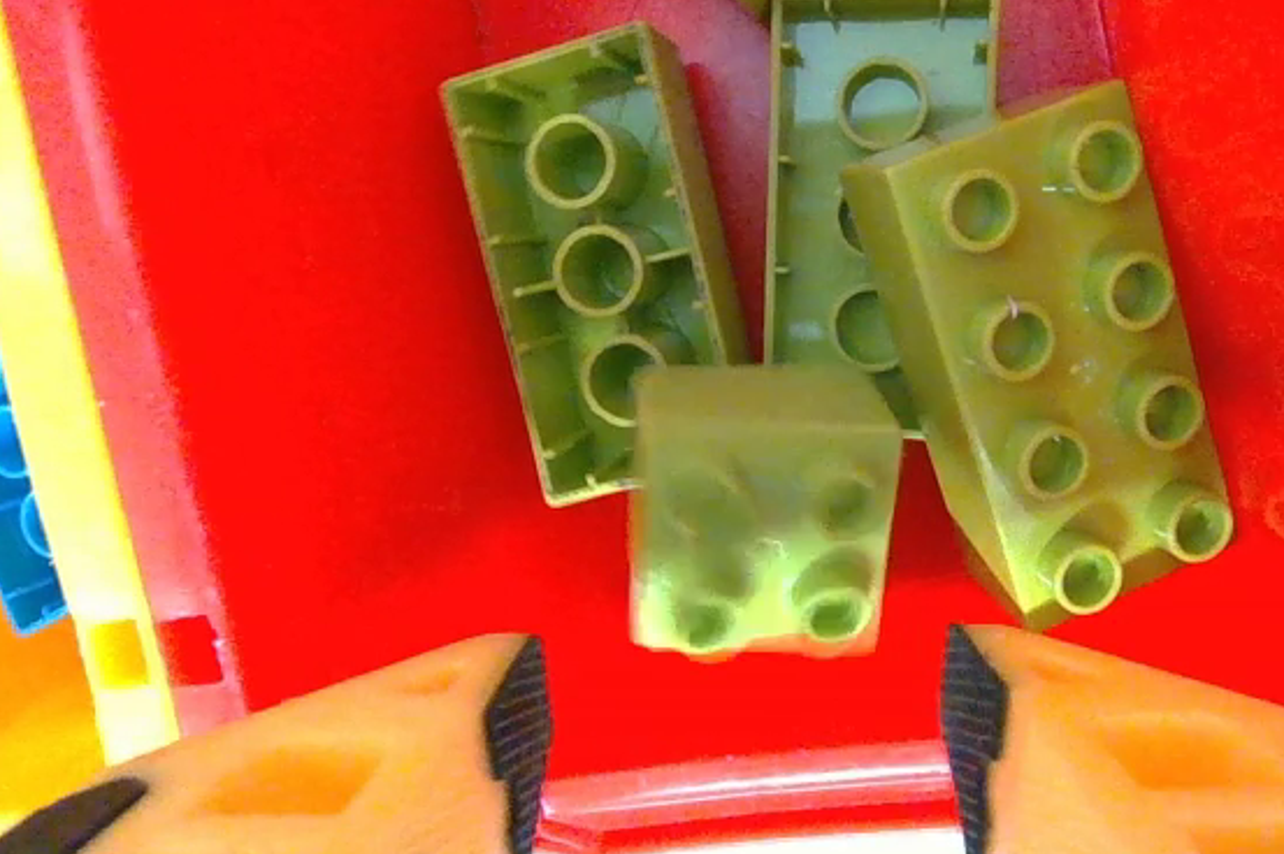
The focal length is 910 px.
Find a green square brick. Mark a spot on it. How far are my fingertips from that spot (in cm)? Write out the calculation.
Where the fingertips would meet: pixel (745, 671), depth ≈ 9.3 cm
Green square brick: pixel (760, 514), depth ≈ 10.6 cm
Ahead = object depth - fingertip depth = 10.6 - 9.3 = 1.3 cm
Right of the fingertips ≈ 0.2 cm
Down from the fingertips ≈ -1.4 cm
Straight-line distance = √(ahead² + right² + down²) = √(1.3² + 0.2² + (-1.4)²) = 1.9 cm
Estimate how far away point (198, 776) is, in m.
0.06
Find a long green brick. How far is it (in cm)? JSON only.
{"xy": [574, 135], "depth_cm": 12.7}
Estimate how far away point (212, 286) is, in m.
0.09
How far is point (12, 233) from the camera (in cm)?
8.5
